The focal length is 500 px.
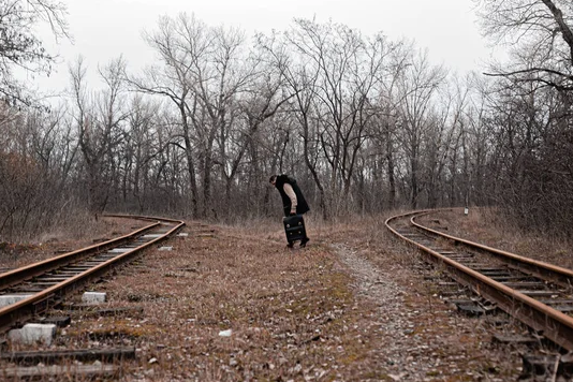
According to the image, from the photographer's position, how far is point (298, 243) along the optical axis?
13.6 meters

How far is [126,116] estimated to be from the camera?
4678 centimetres

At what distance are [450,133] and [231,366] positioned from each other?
5064 centimetres

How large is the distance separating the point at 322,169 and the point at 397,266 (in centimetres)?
4098

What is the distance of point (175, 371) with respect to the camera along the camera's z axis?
413 centimetres

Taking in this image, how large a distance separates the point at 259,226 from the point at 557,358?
1871cm

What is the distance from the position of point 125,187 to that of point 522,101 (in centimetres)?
4240

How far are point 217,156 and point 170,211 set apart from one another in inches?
385

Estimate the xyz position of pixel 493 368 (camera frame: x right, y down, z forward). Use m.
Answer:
(1.58, 1.36, 3.78)

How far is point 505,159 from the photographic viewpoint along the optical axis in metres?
18.6

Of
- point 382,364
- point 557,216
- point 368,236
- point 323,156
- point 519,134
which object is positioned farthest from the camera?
point 323,156

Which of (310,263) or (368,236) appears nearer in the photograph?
(310,263)

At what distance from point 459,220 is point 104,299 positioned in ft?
67.3

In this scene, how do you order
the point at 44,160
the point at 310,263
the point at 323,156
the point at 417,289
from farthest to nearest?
the point at 323,156, the point at 44,160, the point at 310,263, the point at 417,289

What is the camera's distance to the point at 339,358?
172 inches

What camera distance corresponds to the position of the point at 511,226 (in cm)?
1508

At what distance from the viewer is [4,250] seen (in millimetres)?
12644

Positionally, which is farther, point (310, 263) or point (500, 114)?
point (500, 114)

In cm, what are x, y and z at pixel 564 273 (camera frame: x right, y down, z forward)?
(360, 106, 639)

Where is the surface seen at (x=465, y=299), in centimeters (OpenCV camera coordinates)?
(218, 133, 603)

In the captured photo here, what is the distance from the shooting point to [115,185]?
166ft

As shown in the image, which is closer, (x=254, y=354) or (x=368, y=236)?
(x=254, y=354)

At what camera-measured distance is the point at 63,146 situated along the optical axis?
50223 mm
